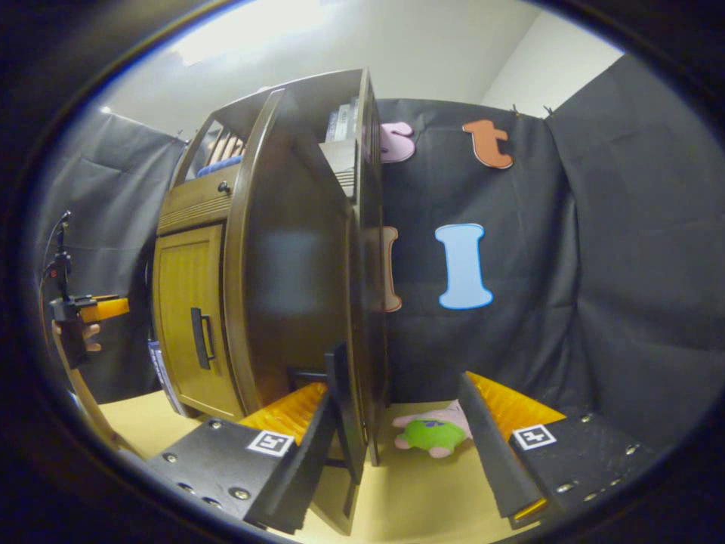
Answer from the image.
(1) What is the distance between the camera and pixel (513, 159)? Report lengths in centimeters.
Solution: Roughly 73.8cm from the viewpoint.
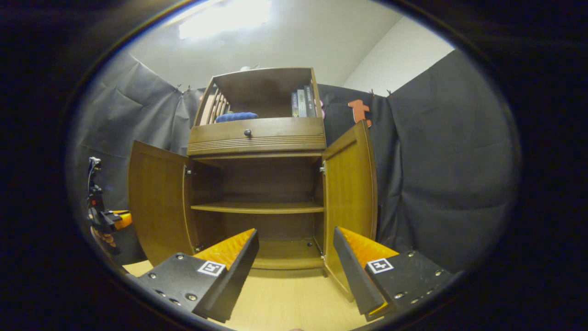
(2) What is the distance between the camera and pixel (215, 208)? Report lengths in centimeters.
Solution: Roughly 51.1cm from the viewpoint.
